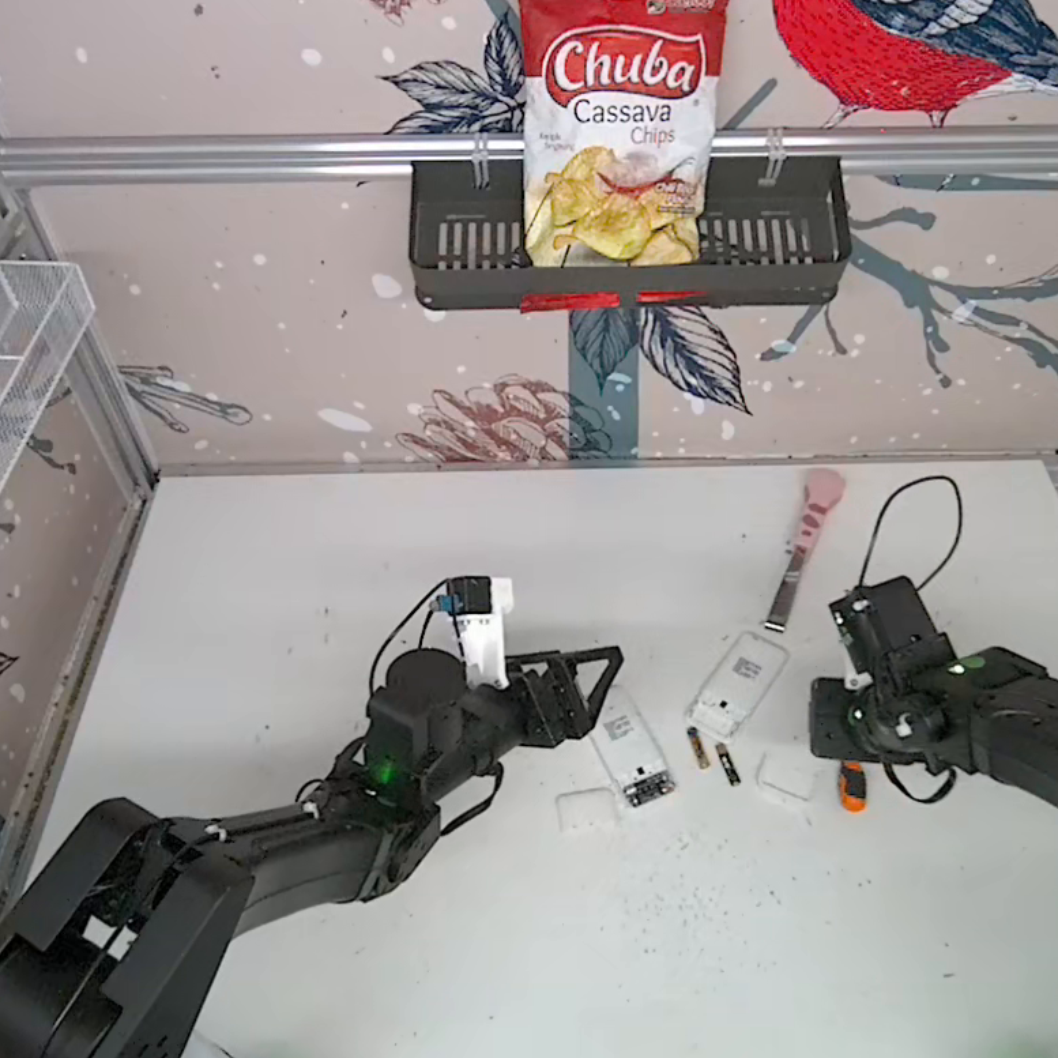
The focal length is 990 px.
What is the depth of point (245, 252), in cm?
106.2
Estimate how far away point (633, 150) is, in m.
0.867
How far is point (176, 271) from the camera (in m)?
1.081
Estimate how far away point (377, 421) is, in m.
1.232
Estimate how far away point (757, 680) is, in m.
1.016
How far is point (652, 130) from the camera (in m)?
0.861
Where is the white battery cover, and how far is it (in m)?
(591, 808), 0.939 m
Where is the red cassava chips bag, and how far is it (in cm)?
(622, 82), 84.5 cm
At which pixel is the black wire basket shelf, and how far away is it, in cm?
(779, 230), 96.5 cm
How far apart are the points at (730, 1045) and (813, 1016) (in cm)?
7.4
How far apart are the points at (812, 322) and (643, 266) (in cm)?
32.4
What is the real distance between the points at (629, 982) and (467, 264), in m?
0.667
